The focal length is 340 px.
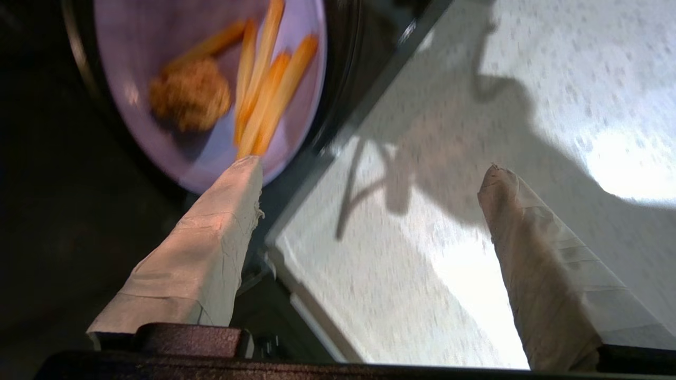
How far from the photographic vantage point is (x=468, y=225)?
0.798 ft

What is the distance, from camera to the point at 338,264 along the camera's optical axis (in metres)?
0.30

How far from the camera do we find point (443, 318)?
10.69 inches

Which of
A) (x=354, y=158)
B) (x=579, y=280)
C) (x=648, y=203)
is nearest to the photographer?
(x=579, y=280)

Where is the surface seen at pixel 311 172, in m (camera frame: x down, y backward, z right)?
(-0.015, -0.289, -0.024)

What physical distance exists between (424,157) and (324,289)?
159 mm

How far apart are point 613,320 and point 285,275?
0.973 ft

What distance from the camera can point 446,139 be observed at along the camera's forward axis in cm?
23.4

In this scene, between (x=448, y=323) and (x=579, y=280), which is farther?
(x=448, y=323)

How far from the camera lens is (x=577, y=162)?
20.3 cm

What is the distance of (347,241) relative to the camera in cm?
29.4

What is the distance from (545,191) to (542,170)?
14 millimetres

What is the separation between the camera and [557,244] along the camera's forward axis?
86 mm

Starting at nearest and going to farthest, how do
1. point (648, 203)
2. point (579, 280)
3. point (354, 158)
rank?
point (579, 280)
point (648, 203)
point (354, 158)

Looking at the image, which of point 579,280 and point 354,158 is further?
point 354,158

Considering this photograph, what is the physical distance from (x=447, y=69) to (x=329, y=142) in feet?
0.33

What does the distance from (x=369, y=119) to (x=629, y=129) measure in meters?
0.16

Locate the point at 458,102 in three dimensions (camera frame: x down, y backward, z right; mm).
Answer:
(-58, -224, 79)

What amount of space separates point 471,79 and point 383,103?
61 millimetres

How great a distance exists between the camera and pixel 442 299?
0.879ft

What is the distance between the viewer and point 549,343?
0.267ft

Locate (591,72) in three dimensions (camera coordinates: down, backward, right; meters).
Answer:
(-0.066, -0.189, 0.142)
